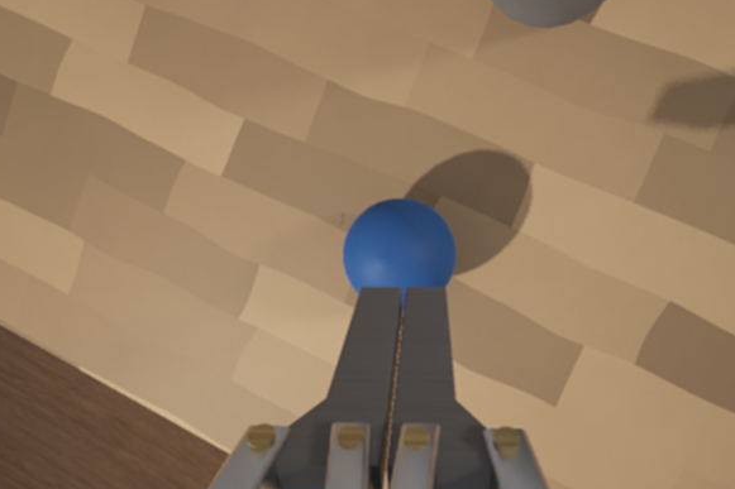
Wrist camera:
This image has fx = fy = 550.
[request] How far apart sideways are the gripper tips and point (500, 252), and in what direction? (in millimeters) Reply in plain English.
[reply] Compared with the fingertips, point (500, 252) sits off to the side by 30 millimeters right.
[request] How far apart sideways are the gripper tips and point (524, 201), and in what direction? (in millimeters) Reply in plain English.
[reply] Compared with the fingertips, point (524, 201) sits off to the side by 39 millimeters right.
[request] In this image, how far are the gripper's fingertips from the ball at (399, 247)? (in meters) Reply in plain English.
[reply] Distance from the claw tips to the ball at (399, 247) is estimated at 0.043 meters.
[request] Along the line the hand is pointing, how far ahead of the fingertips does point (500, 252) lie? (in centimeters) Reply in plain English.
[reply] The axial distance from the jaws to point (500, 252) is 6.7 centimeters.
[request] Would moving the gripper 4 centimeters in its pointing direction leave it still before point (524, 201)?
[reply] yes
